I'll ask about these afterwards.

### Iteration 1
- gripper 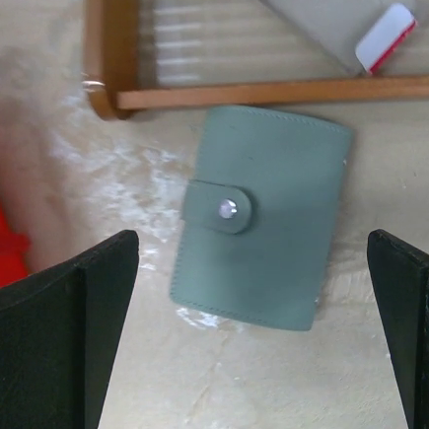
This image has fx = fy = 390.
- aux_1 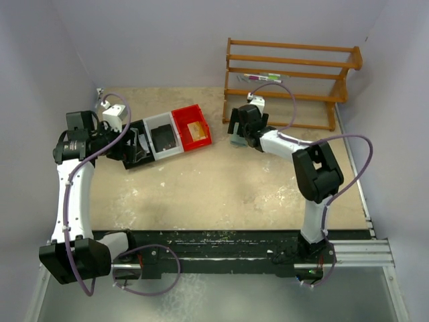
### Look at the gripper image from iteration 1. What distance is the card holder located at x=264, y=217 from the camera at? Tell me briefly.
Roughly 19.4 cm.


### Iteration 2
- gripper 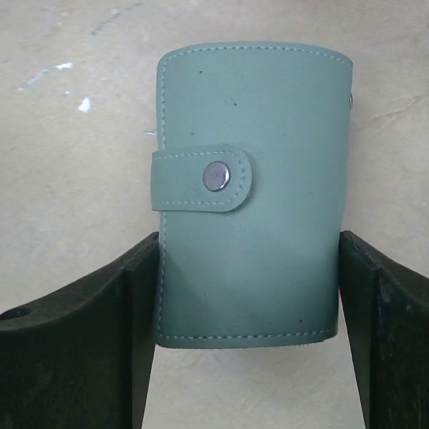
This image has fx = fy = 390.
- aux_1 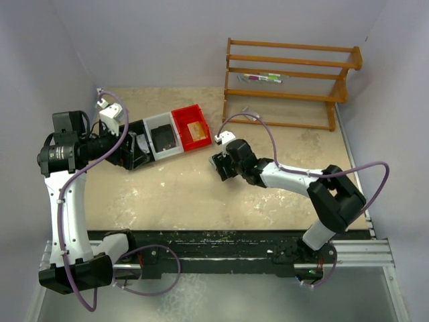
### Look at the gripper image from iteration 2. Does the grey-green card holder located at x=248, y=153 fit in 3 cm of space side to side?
No.

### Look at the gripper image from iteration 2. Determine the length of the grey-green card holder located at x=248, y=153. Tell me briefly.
Approximately 10.0 cm.

